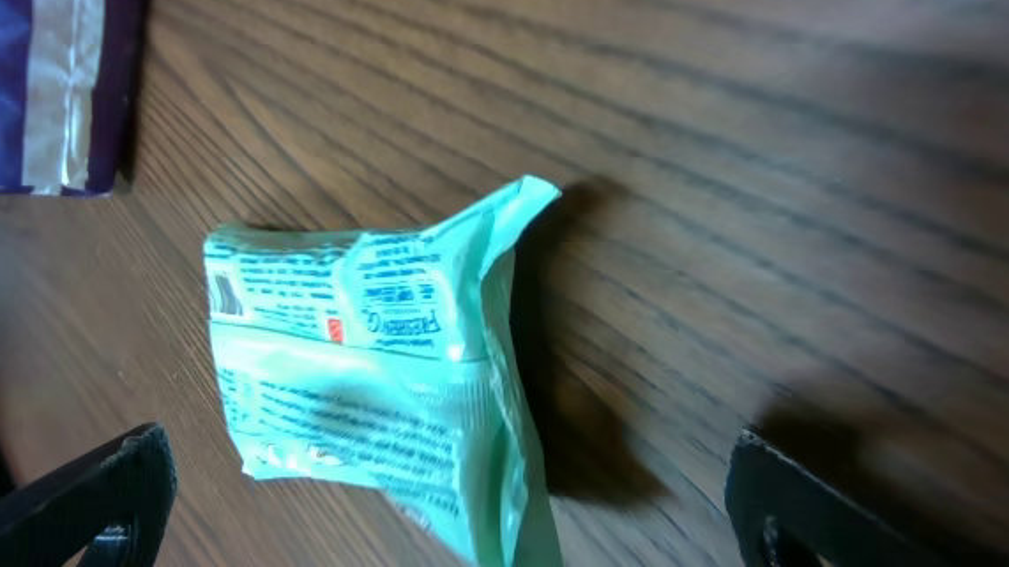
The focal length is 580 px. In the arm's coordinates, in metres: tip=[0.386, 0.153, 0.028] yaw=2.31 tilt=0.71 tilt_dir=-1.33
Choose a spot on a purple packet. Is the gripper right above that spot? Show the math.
Purple packet: pixel (15, 2)
Going straight down, the gripper lands at: (488, 430)
Gap right in the image: about -0.176 m
Gap up in the image: about 0.102 m
Image right, in the arm's axes = (cos(yaw), sin(yaw)) = (cos(2.31), sin(2.31)) = (-0.674, 0.739)
Image up, in the arm's axes = (-sin(yaw), cos(yaw)) = (-0.739, -0.674)
Move = gap right * image right + gap up * image up = -0.176 * (-0.674, 0.739) + 0.102 * (-0.739, -0.674) = (0.043, -0.199) m
New position = tip + move = (0.386, 0.153) + (0.043, -0.199) = (0.429, -0.046) m
Distance to move = sqrt(0.043^2 + (-0.199)^2) = 0.204 m
Lined up (within 0.02 m)? 0.204 >= 0.02, so no
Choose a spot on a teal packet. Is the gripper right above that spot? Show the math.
Teal packet: pixel (375, 401)
Going straight down, the gripper lands at: (488, 430)
Gap right in the image: about -0.026 m
Gap up in the image: about -0.001 m
Image right, in the arm's axes = (cos(yaw), sin(yaw)) = (cos(2.31), sin(2.31)) = (-0.674, 0.739)
Image up, in the arm's axes = (-sin(yaw), cos(yaw)) = (-0.739, -0.674)
Move = gap right * image right + gap up * image up = -0.026 * (-0.674, 0.739) + (-0.001) * (-0.739, -0.674) = (0.018, -0.019) m
New position = tip + move = (0.386, 0.153) + (0.018, -0.019) = (0.404, 0.134) m
Distance to move = sqrt(0.018^2 + (-0.019)^2) = 0.026 m
Lined up (within 0.02 m)? 0.026 >= 0.02, so no
